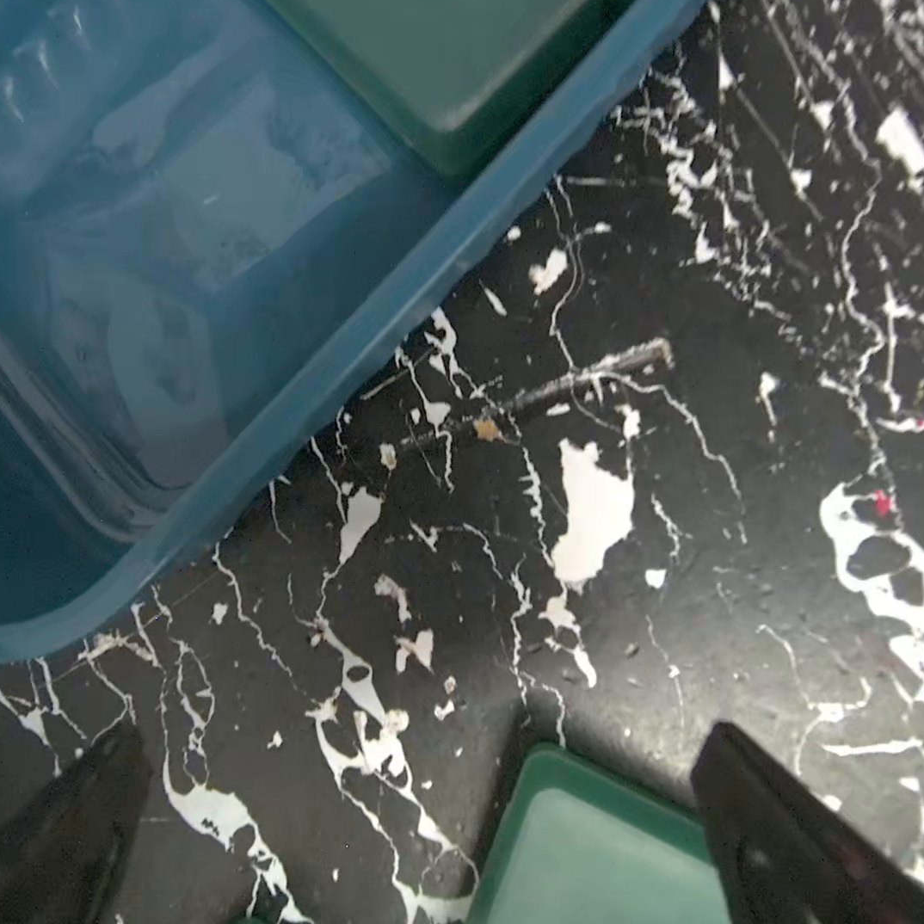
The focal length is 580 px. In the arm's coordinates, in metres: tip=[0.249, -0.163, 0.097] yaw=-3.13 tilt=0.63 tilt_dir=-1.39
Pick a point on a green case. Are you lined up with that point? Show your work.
Green case: at (593, 865)
Where the gripper would land, going straight down: (461, 644)
Offset right in the image ≈ 0.034 m
Offset up in the image ≈ -0.045 m
Image right, in the arm's axes = (cos(yaw), sin(yaw)) = (cos(-3.13), sin(-3.13)) = (-1.000, -0.012)
Image up, in the arm's axes = (-sin(yaw), cos(yaw)) = (0.012, -1.000)
Move = offset right × image right + offset up × image up = 0.034 × (-1.000, -0.012) + (-0.045) × (0.012, -1.000) = (-0.035, 0.045) m
Target = tip + move = (0.249, -0.163) + (-0.035, 0.045) = (0.214, -0.118) m
Distance to move = √((-0.035)² + 0.045²) = 0.057 m
Lined up (within 0.02 m)? 0.057 ≥ 0.02, so no
